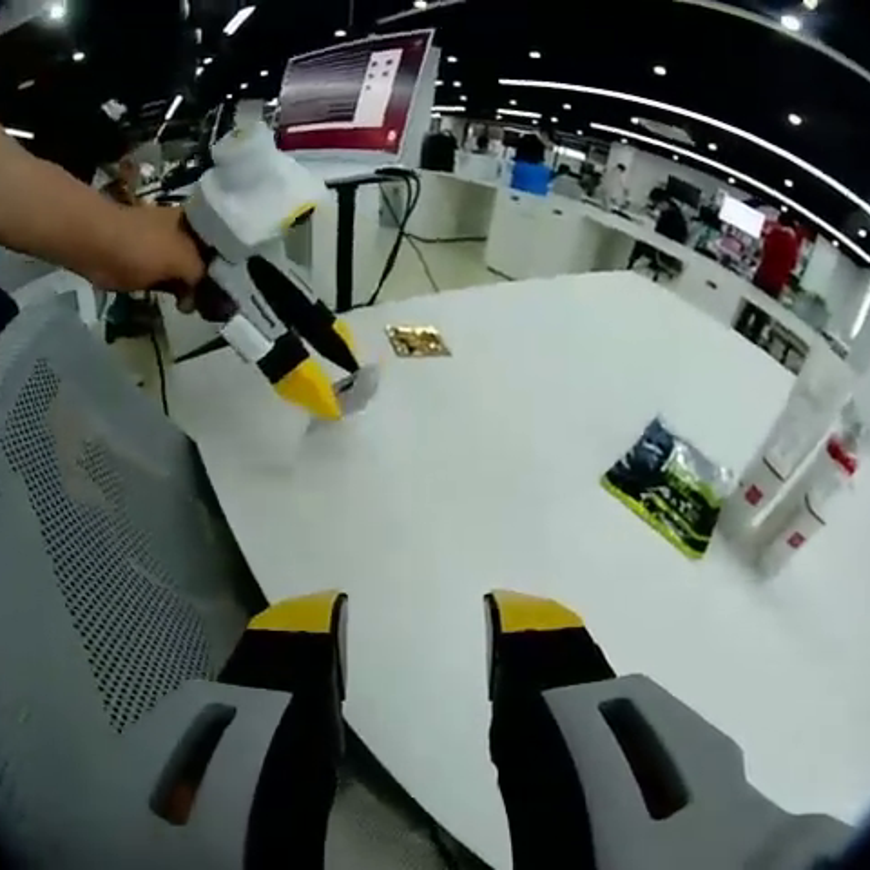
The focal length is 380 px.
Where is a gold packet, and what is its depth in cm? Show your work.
Location: (408, 339)
Opposite edges: (390, 340), (443, 340)
Size in pixels = 443 − 390 = 53 px
Actual size ≈ 6.3 cm
Distance from the camera = focal length × actual size ÷ size in pixels = 380 × 6.3 ÷ 53 = 45.2 cm
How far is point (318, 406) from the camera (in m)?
0.250
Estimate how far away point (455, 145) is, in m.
2.922
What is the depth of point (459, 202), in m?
3.373
